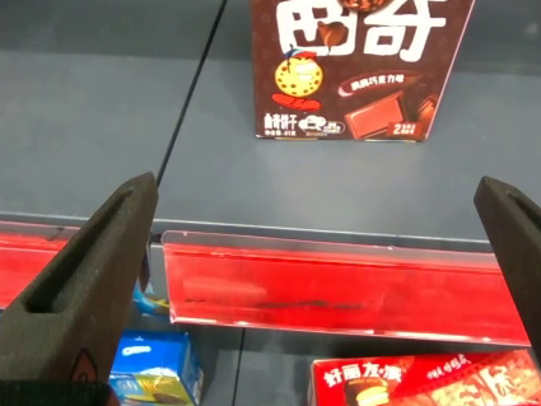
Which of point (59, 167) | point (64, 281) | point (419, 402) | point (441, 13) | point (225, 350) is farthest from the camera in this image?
point (225, 350)

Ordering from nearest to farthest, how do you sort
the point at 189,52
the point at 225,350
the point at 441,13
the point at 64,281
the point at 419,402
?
the point at 64,281
the point at 441,13
the point at 189,52
the point at 419,402
the point at 225,350

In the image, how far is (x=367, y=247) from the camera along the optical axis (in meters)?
0.17

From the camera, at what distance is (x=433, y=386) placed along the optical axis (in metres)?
0.42

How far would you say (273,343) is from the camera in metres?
0.56

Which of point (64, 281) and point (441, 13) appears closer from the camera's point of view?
point (64, 281)

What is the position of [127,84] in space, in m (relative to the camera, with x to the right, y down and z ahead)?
(-0.086, -0.071, 0.254)

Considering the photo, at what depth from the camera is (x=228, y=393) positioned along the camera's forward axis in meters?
0.53

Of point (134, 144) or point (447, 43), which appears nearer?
point (447, 43)

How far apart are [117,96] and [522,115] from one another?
0.23 metres

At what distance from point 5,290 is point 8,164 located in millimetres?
63

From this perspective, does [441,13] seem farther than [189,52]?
No

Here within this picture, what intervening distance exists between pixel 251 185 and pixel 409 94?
0.09 metres

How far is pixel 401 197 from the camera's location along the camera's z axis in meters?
0.19

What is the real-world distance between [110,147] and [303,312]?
0.13 meters

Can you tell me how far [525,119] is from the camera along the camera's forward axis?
225 mm

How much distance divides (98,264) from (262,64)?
0.413 feet

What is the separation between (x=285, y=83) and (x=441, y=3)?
0.235 ft

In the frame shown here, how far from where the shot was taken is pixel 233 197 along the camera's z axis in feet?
0.65

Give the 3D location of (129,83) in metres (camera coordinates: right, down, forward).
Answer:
(-0.085, -0.072, 0.255)

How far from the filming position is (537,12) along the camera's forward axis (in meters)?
0.29

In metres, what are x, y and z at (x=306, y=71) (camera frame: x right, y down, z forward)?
(0.016, -0.059, 0.186)

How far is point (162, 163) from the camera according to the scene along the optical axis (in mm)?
214
